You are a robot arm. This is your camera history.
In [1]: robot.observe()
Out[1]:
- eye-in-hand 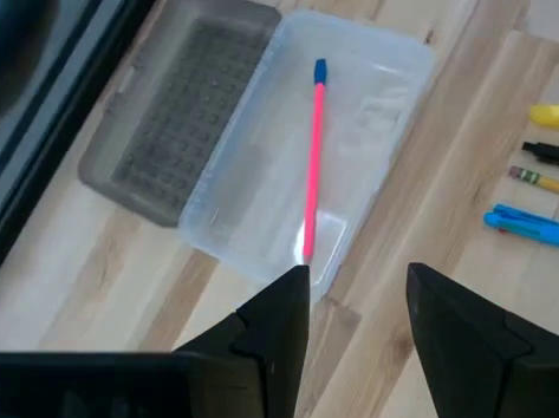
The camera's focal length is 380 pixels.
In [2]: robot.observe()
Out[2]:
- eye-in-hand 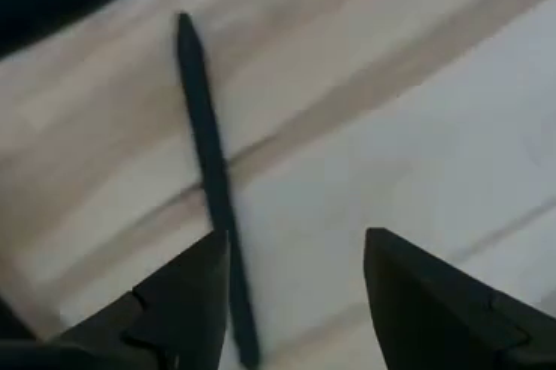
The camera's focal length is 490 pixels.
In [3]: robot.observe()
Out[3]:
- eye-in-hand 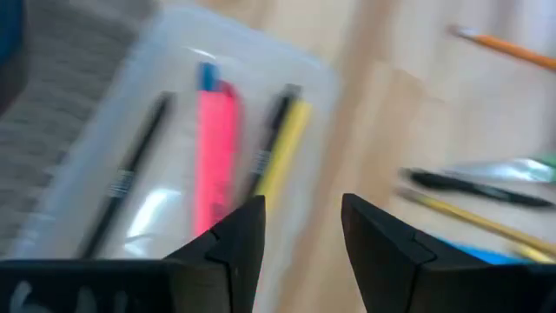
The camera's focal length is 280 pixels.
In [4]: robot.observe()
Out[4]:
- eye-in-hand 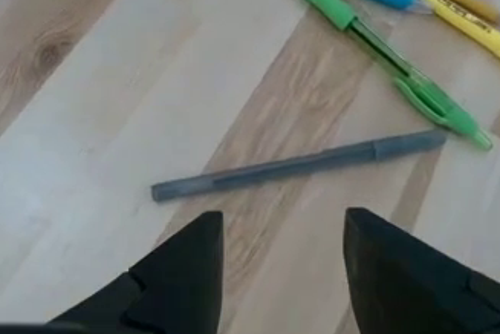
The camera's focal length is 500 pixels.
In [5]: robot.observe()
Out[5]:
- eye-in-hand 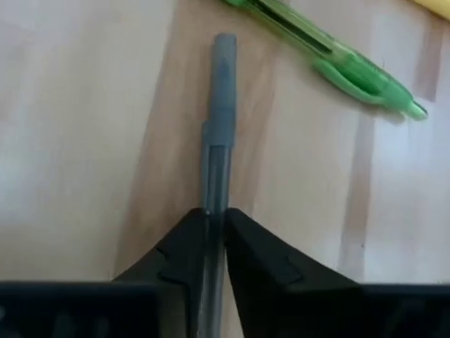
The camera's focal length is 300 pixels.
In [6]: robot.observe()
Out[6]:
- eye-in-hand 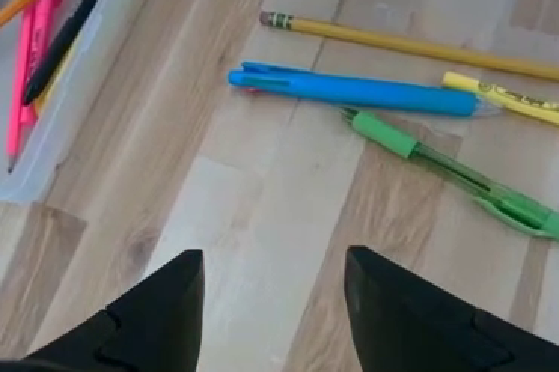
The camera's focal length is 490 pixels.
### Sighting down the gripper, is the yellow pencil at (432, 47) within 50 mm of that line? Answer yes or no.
no

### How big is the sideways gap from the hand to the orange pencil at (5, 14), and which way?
left by 157 mm

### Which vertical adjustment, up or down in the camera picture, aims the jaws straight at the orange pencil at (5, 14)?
up

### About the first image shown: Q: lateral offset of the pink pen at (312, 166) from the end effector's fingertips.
left by 22 mm

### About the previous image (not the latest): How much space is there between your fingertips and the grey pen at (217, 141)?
38 mm

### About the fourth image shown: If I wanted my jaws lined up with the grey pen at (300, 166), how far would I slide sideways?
right by 18 mm

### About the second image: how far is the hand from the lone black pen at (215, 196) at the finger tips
84 mm

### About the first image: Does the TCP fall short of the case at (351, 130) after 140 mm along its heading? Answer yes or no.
yes

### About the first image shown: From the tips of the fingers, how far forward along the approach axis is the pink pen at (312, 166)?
217 mm

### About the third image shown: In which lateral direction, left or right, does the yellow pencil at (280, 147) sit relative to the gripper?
left

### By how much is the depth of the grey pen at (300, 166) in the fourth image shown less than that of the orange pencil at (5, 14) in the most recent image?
68 mm

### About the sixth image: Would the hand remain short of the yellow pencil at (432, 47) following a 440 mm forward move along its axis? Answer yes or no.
no

